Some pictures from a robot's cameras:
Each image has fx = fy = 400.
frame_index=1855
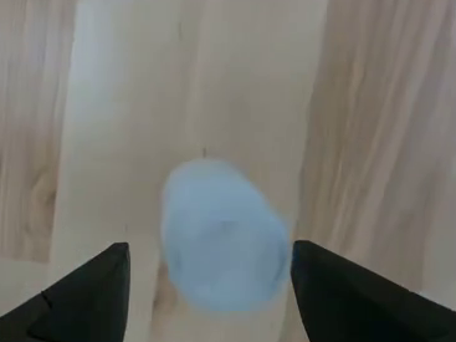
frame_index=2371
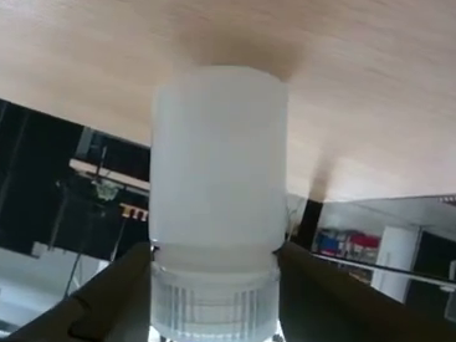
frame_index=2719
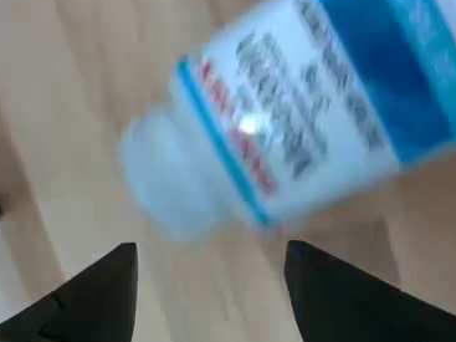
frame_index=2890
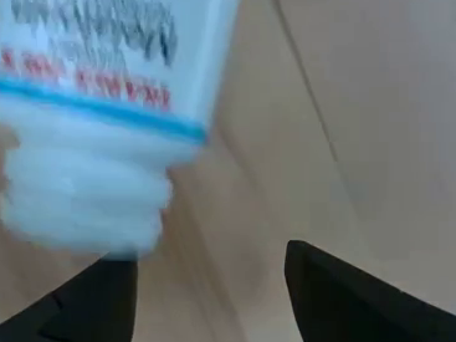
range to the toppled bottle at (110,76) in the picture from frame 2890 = 7.4 centimeters
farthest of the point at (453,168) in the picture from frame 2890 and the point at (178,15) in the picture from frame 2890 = The point at (453,168) in the picture from frame 2890
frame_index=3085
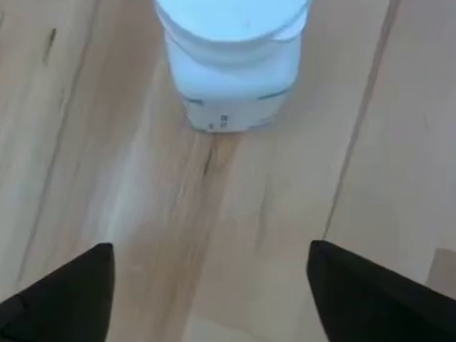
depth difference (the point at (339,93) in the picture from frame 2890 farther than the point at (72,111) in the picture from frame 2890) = 4.4 centimeters
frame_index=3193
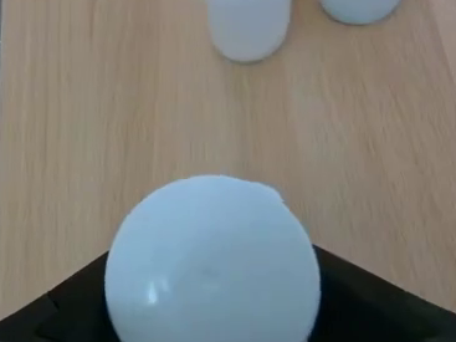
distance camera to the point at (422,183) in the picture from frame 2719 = 12.6 centimeters
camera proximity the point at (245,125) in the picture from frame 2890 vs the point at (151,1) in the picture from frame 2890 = The point at (151,1) in the picture from frame 2890
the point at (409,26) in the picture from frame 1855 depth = 16.3 centimeters
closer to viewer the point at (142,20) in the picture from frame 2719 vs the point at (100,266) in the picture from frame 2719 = The point at (100,266) in the picture from frame 2719
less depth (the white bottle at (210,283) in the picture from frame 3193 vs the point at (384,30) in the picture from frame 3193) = The white bottle at (210,283) in the picture from frame 3193
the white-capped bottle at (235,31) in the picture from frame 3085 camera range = 8.8 centimeters
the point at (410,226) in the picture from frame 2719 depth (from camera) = 13.0 centimeters
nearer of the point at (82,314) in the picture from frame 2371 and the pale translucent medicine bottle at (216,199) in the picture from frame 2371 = The point at (82,314) in the picture from frame 2371
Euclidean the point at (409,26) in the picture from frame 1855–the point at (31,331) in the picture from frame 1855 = 16.4 centimeters
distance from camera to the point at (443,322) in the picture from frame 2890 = 6.7 centimeters
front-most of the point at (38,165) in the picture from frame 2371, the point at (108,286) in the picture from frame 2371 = The point at (108,286) in the picture from frame 2371
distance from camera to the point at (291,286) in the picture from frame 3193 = 7.4 centimeters
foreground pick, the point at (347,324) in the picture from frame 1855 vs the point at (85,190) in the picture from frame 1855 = The point at (347,324) in the picture from frame 1855
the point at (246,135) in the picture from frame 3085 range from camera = 17.3 centimeters
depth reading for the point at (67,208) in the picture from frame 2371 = 276.9 centimeters
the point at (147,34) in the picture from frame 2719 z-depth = 13.7 centimeters
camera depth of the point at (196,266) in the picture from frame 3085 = 16.7 centimeters
